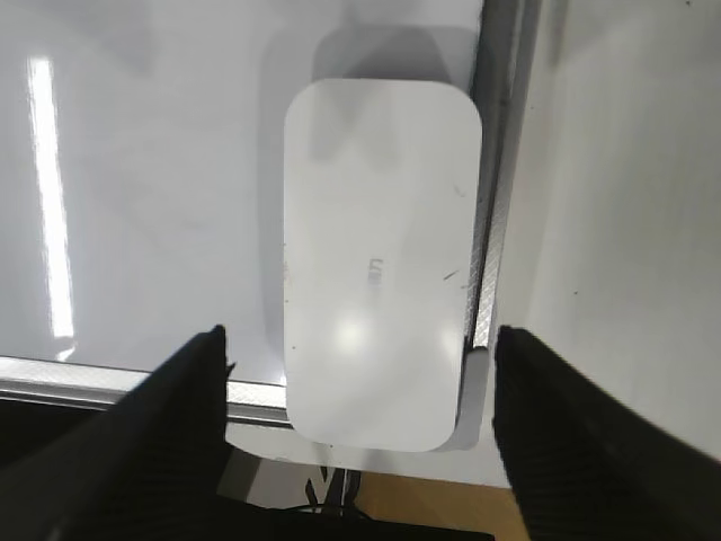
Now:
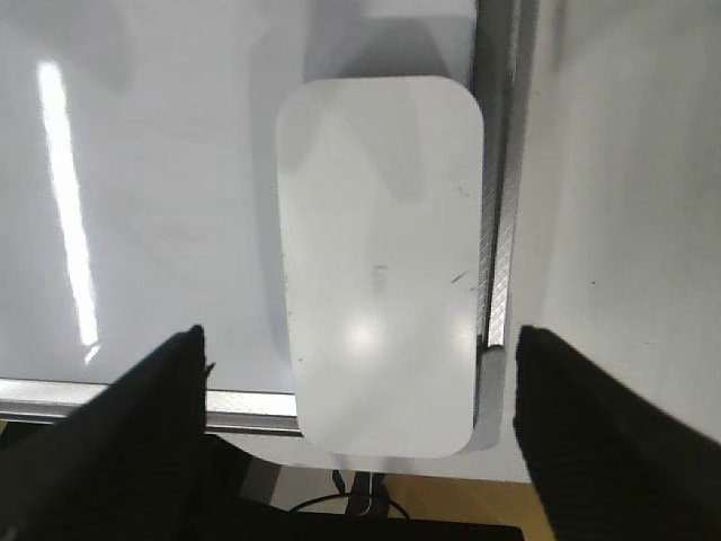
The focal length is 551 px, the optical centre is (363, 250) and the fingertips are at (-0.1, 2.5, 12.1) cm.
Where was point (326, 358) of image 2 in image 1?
[319, 354]
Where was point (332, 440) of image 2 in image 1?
[320, 428]
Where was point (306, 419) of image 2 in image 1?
[297, 413]
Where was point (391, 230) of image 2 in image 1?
[389, 227]
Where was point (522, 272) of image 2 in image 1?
[509, 278]
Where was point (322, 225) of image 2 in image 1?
[323, 219]
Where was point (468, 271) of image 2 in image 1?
[459, 269]
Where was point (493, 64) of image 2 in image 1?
[493, 75]
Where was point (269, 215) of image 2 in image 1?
[270, 211]
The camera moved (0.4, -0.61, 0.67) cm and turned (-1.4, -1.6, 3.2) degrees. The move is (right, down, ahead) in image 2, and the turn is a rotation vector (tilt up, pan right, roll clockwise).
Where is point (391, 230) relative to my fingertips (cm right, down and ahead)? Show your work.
Match in image 1: (389, 227)
Lens distortion: small
With the camera's turn undone = (389, 227) rotated by (1.4, 1.6, -3.2) degrees = (403, 212)
Shift in y = 212 - 230 = -18 px
Pixels from centre = 212 - 250 = -38 px
Depth = (focal length × move down - pixels from centre × move ahead) / shift = (551 × (-0.61) - (-38) × 0.67) / (-18) = (-336.11 - (-25.46)) / (-18) = -310.65 / (-18) = 17.3 cm
Right of the camera = (x - centre x) × depth / focal length = (391 - 363) × 17.3 / 551 = 0.9 cm
Down from the camera = (y - centre y) × depth / focal length = (230 - 250) × 17.3 / 551 = -0.6 cm
Offset = (right, down, depth) - fingertips = (0.9, -0.6, 17.3) - (-0.1, 2.5, 12.1) = (1.0, -3.1, 5.2) cm
Between the fingers? no
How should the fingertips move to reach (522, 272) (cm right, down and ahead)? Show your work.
Match in image 1: (509, 278)
Lens distortion: small
With the camera's turn undone = (509, 278) rotated by (1.4, 1.6, -3.2) degrees = (526, 256)
Shift in y = 256 - 272 = -16 px
Pixels from centre = 256 - 250 = 6 px
Depth = (focal length × move down - pixels from centre × move ahead) / shift = (551 × (-0.61) - 6 × 0.67) / (-16) = (-336.11 - 4.02) / (-16) = -340.13 / (-16) = 21.3 cm
Right of the camera = (x - centre x) × depth / focal length = (522 - 363) × 21.3 / 551 = 6.1 cm
Down from the camera = (y - centre y) × depth / focal length = (272 - 250) × 21.3 / 551 = 0.9 cm
Offset = (right, down, depth) - fingertips = (6.1, 0.9, 21.3) - (-0.1, 2.5, 12.1) = (6.2, -1.6, 9.2) cm
Between the fingers? no
